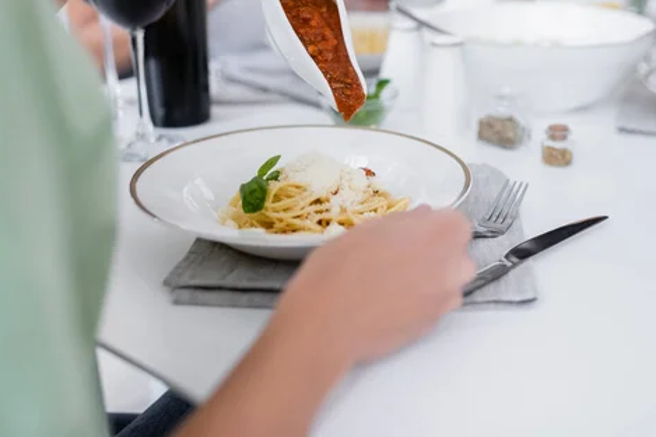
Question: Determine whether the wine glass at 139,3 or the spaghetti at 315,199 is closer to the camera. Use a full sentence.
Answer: Looking at the wine glass at 139,3 and the spaghetti at 315,199, the camera sits closer to the spaghetti.

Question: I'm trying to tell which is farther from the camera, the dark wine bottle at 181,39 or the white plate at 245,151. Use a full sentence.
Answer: Between the dark wine bottle at 181,39 and the white plate at 245,151, the more distant from the lens is the dark wine bottle.

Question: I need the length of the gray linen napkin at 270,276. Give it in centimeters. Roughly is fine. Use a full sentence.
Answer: Measured end to end, the gray linen napkin at 270,276 is approximately 26 cm.

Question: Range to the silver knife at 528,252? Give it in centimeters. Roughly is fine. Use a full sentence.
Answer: In this image, the depth of the silver knife at 528,252 is roughly 97 cm.

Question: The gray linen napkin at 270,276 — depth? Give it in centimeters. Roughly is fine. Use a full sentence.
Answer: The gray linen napkin at 270,276 appears at a camera distance of 92 cm.

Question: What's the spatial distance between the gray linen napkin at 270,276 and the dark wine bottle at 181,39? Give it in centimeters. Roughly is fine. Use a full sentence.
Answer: The 3D distance between the gray linen napkin at 270,276 and the dark wine bottle at 181,39 comes to 44 cm.

